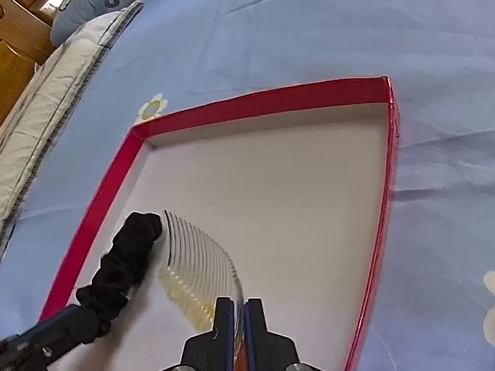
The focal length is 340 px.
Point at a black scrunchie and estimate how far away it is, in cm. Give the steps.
Pixel: (127, 261)
Endpoints: (102, 258), (139, 283)
Size in pixels = √((139 - 102)² + (283 - 258)²) = 45 px
Actual size ≈ 2.8 cm
Depth = focal length × actual size / size in pixels = 340 × 2.8 / 45 = 21.2 cm
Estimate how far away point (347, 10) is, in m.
0.22
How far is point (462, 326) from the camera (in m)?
0.10
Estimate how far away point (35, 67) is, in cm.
79.3
